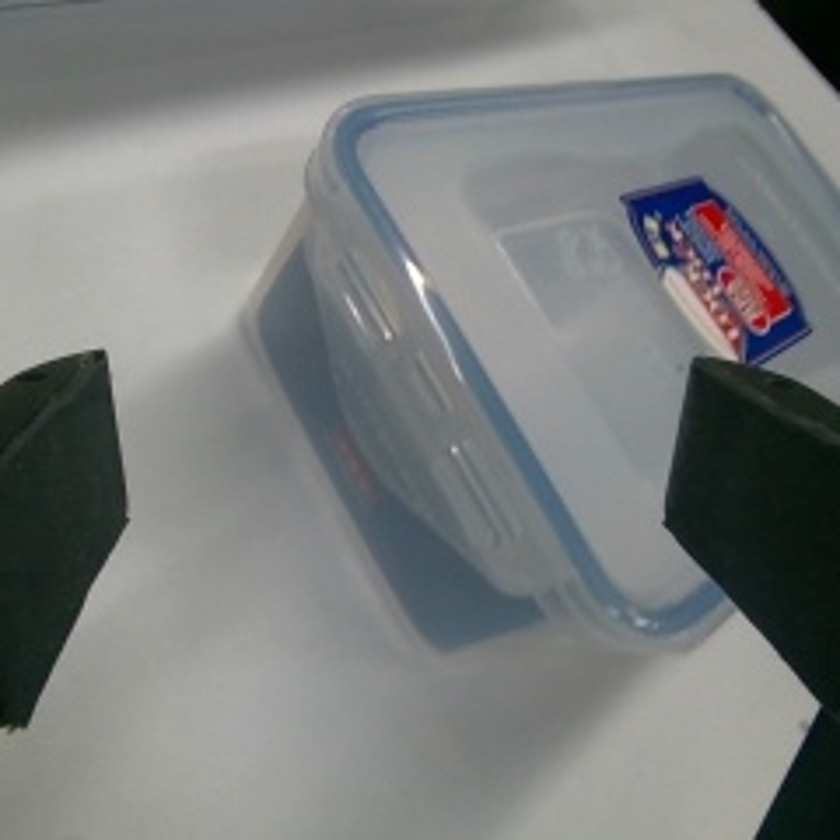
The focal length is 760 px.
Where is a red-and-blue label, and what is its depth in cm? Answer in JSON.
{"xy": [719, 271], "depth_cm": 18.9}
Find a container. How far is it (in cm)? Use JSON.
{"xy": [572, 236], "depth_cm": 16.8}
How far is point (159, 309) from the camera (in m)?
0.19
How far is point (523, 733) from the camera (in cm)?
18.9
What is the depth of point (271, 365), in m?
0.20
